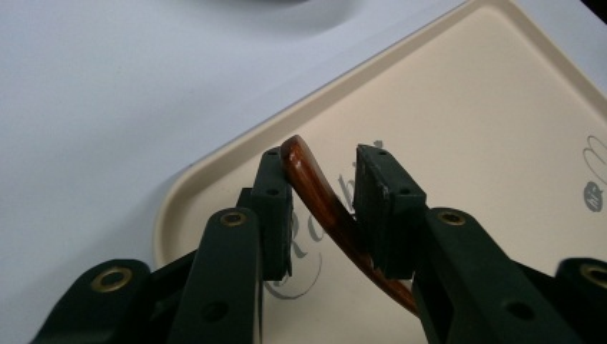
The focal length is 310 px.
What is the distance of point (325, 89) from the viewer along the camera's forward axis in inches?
6.48

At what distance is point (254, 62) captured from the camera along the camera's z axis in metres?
0.170

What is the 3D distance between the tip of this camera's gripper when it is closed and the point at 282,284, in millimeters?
51

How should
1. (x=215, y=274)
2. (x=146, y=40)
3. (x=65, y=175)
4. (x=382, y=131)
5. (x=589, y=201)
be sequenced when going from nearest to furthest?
(x=215, y=274), (x=65, y=175), (x=146, y=40), (x=382, y=131), (x=589, y=201)

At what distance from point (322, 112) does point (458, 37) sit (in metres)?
0.168

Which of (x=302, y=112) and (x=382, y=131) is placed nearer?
(x=302, y=112)

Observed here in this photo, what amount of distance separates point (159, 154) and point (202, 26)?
0.259 feet

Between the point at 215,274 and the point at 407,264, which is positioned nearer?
the point at 215,274

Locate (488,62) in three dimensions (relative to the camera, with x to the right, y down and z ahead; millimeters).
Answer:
(157, -93, 262)

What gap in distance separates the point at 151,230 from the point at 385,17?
0.217 m

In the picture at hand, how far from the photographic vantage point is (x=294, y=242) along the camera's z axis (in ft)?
0.450

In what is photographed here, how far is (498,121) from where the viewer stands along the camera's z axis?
234 mm

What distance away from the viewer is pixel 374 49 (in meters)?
0.215

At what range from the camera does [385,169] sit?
89 mm

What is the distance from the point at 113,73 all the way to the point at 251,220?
0.112 metres

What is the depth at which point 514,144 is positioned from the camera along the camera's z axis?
0.756 feet

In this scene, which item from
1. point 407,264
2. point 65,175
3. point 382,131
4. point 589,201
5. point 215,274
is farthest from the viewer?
point 589,201

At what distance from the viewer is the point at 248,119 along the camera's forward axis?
0.155 metres

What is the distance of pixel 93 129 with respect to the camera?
0.412 ft

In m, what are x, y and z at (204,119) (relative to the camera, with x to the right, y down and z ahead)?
(-0.047, -0.025, 0.146)

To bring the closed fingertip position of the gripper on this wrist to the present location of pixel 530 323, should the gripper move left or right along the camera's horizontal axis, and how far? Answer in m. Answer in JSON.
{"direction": "right", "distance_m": 0.024}

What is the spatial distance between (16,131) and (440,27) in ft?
0.879

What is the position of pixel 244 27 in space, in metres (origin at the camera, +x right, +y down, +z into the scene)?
(-0.034, -0.083, 0.177)

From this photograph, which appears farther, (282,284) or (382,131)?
(382,131)

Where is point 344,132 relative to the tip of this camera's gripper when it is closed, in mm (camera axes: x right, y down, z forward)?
(13, -24, 61)

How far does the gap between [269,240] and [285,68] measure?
0.412ft

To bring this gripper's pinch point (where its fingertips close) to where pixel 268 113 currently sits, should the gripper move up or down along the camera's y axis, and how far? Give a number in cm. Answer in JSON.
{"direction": "up", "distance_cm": 3.2}
